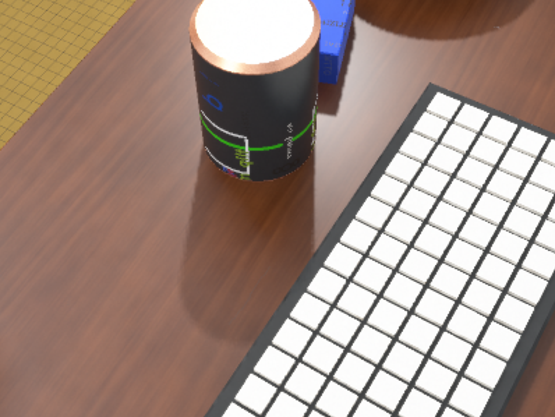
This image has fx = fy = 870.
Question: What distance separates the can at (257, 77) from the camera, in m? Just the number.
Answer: 0.473

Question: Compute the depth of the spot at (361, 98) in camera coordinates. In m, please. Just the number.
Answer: 0.598

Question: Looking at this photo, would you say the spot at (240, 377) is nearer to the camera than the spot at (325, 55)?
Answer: Yes

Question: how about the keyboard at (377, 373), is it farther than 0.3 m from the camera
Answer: Yes

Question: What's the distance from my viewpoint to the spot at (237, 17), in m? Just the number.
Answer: 0.488

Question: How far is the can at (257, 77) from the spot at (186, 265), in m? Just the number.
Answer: 0.127

